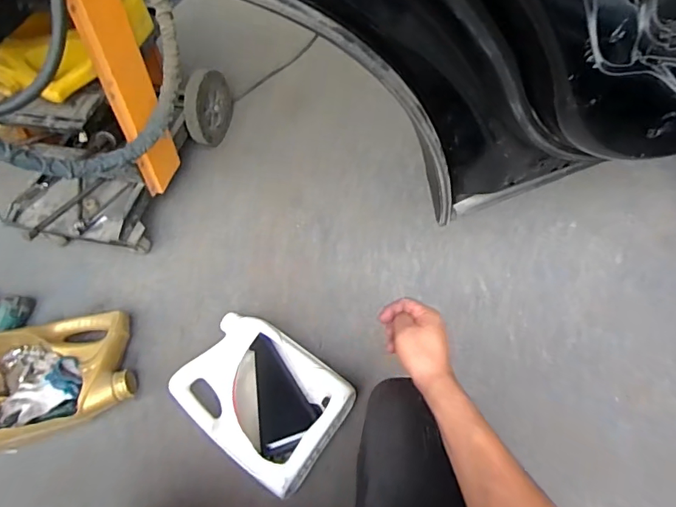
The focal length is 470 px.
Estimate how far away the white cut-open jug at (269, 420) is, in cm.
88.1
